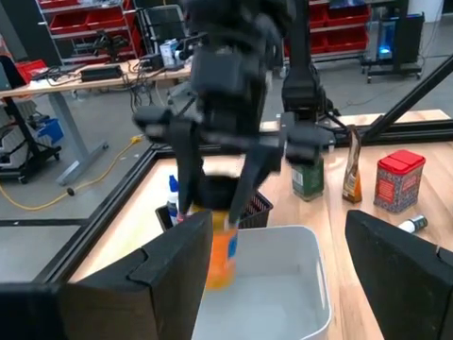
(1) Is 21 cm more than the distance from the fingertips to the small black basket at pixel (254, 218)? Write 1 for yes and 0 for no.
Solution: 0
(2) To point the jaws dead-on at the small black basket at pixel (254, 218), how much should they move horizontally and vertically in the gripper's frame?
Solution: 1.0 cm to the left, 15.8 cm down
